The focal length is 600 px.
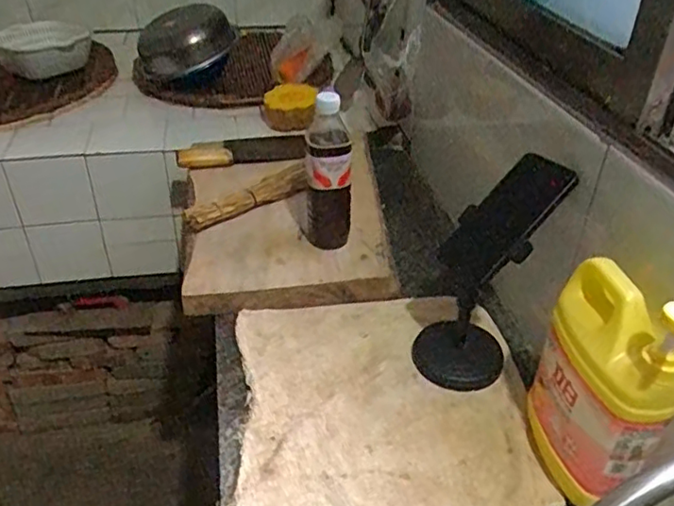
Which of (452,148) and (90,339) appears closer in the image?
(452,148)

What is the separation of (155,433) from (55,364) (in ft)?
1.074

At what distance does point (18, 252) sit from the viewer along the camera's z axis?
1291 millimetres

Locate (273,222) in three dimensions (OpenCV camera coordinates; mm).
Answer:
(-102, -49, 965)

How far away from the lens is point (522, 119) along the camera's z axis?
1.294 metres

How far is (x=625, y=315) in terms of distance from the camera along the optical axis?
1.694 ft

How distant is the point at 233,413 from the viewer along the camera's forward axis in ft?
2.263

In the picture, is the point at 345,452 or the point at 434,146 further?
the point at 434,146

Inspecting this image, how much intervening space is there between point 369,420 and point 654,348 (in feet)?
1.047

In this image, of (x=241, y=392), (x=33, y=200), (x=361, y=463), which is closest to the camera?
(x=361, y=463)

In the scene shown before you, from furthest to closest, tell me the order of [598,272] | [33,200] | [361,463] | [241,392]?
[33,200], [241,392], [361,463], [598,272]

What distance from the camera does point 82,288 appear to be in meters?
1.389

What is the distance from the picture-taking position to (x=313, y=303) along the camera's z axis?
0.851m

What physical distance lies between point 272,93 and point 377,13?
316mm

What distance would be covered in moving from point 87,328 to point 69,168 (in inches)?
17.65

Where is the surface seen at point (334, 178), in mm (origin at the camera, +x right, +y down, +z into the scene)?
(-3, -104, 842)

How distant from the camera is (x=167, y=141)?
136.9 centimetres

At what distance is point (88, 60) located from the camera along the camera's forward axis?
4.898 ft

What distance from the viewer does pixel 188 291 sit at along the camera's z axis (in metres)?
0.829

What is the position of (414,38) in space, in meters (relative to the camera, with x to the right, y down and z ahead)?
(0.152, -0.418, 1.170)

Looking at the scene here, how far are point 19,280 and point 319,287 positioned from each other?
0.842 metres

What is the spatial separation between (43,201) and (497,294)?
918 mm

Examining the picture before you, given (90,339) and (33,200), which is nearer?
(33,200)
